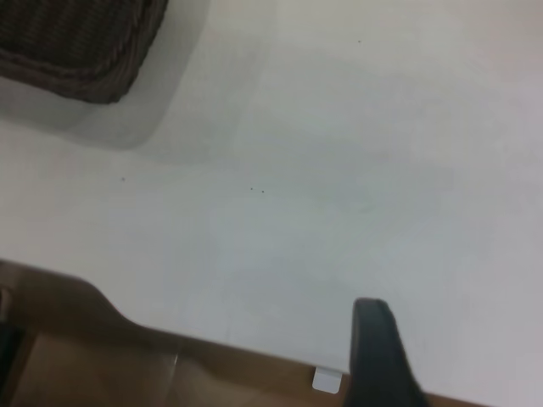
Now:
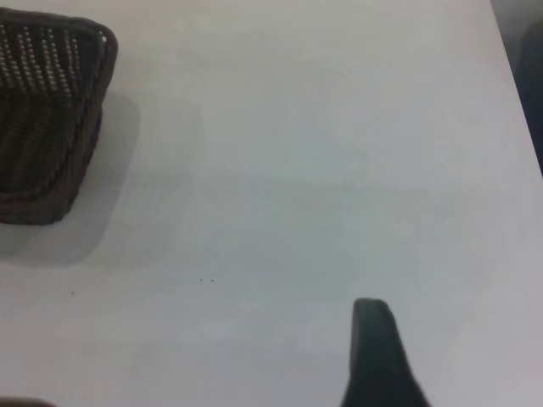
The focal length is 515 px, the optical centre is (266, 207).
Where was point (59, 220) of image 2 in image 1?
[116, 101]
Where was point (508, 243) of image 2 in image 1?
out of view
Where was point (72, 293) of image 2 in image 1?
[123, 179]
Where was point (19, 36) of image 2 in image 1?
out of view
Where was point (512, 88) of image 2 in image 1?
out of view
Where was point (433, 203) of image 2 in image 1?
[515, 143]
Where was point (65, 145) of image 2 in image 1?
[130, 22]
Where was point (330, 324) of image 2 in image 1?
[378, 253]
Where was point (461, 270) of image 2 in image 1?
[530, 220]
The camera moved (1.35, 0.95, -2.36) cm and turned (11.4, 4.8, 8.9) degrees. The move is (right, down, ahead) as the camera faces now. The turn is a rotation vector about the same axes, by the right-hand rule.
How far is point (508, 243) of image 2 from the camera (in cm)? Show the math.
Same point in image 1: out of view, so can't triangulate
Depth ≈ 49.4 cm
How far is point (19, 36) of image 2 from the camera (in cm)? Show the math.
Same point in image 1: out of view, so can't triangulate
Depth ≈ 48.5 cm
